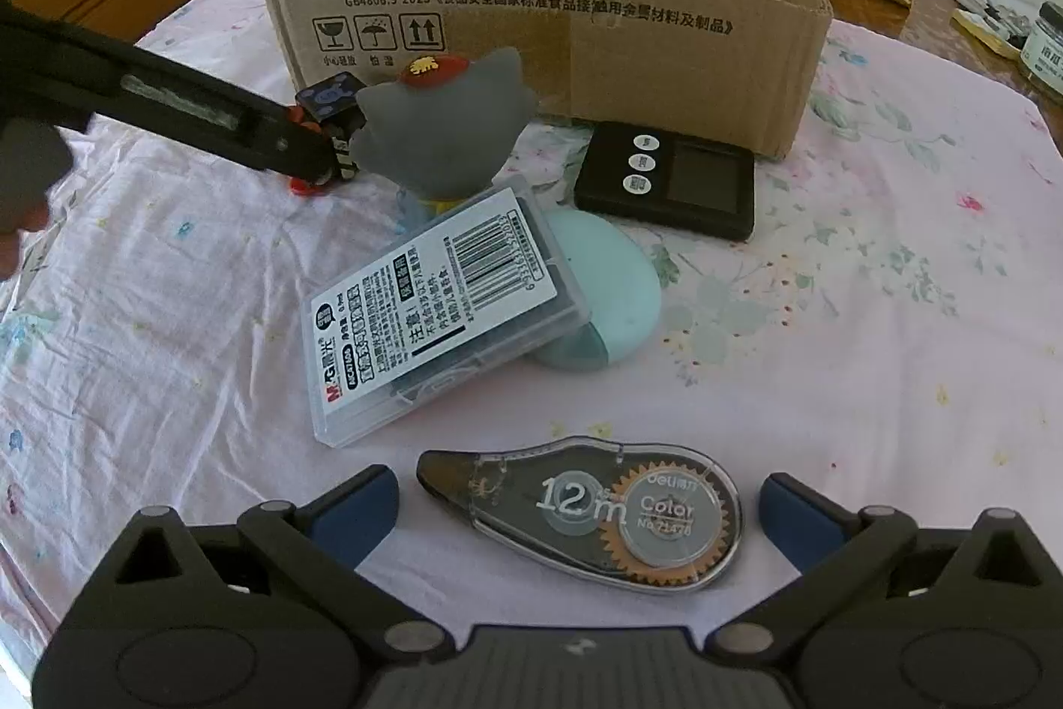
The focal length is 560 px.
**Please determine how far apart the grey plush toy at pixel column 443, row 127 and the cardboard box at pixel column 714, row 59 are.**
Somewhere around 4.3 in.

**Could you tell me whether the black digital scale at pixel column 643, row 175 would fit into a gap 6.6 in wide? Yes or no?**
Yes.

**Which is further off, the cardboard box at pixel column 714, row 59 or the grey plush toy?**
Looks like the cardboard box.

